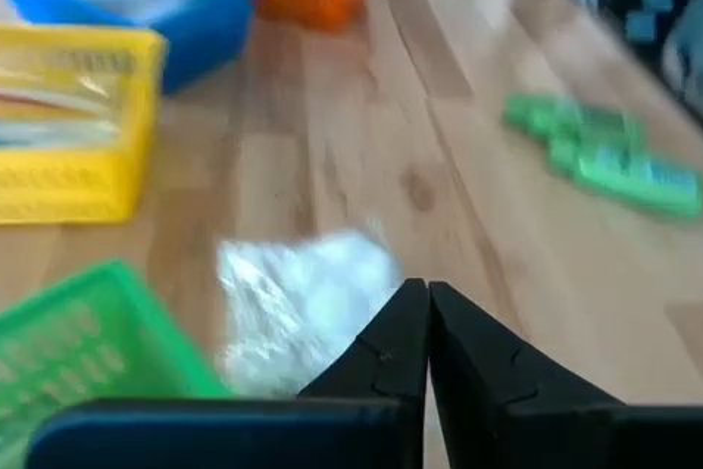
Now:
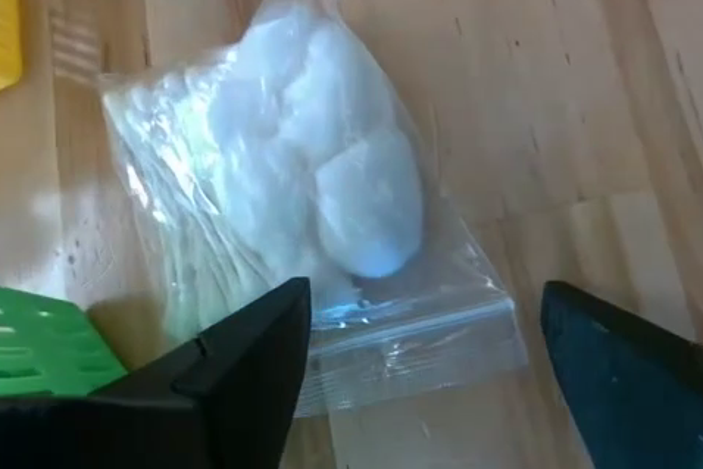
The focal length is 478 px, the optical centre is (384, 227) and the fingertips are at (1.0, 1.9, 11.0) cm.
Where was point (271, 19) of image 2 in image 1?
[345, 237]
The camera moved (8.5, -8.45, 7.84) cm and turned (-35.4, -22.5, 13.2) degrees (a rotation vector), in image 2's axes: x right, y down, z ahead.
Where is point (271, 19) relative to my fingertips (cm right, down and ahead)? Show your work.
Match in image 1: (345, 237)
Lens distortion: small
Without the rotation = (345, 237) rotated by (35.4, 22.5, -13.2) degrees = (518, -123)
Shift in x = 518 - 271 = 247 px
Pixels from centre = 518 - 384 = 134 px
Depth = (focal length × move right - pixels from centre × move ahead) / shift = (478 × 8.5 - 134 × 7.84) / 247 = (4063 - 1050.56) / 247 = 3012.44 / 247 = 12.2 cm
Right of the camera = (x - centre x) × depth / focal length = (271 - 384) × 12.2 / 478 = -2.9 cm
Down from the camera = (y - centre y) × depth / focal length = (19 - 227) × 12.2 / 478 = -5.3 cm
Offset = (right, down, depth) - fingertips = (-2.9, -5.3, 12.2) - (1.0, 1.9, 11.0) = (-3.9, -7.2, 1.2) cm
Between the fingers? no
